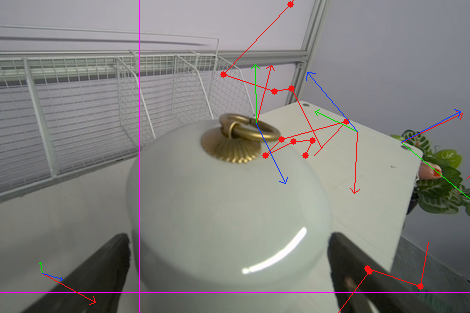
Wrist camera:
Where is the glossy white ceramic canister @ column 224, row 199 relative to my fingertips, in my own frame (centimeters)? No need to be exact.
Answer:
Looks like 0 cm left, 5 cm up and 2 cm back.
